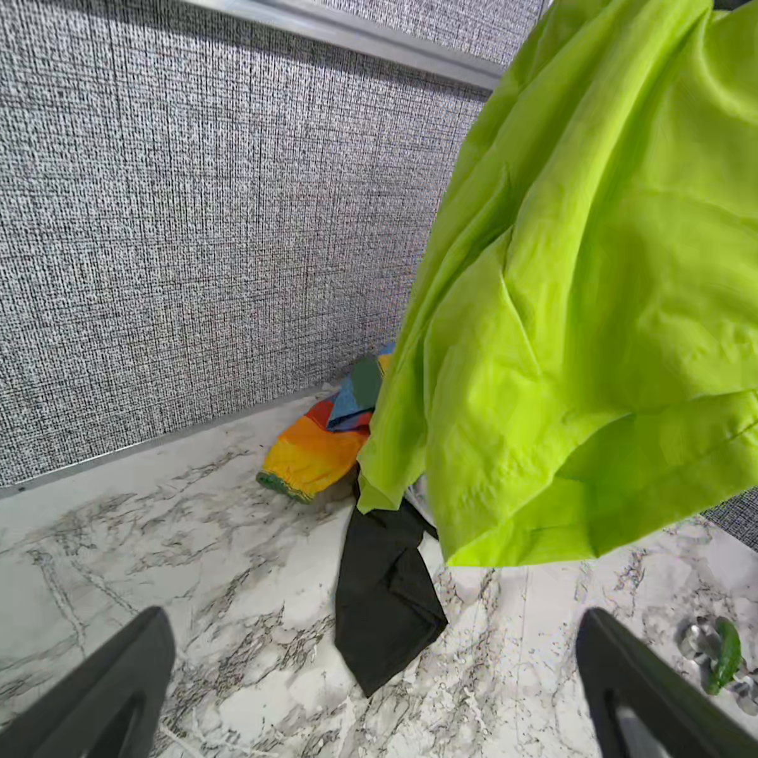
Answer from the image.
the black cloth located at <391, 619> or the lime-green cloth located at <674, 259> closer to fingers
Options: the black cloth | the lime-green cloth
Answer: the lime-green cloth
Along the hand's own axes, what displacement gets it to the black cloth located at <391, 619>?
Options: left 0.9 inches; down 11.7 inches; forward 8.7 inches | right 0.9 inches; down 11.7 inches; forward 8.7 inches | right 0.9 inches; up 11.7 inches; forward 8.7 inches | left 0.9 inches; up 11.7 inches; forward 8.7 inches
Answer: right 0.9 inches; down 11.7 inches; forward 8.7 inches
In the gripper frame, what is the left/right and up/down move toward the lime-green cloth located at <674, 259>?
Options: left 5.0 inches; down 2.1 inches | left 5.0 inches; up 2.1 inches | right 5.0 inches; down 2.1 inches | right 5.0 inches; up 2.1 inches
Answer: right 5.0 inches; up 2.1 inches
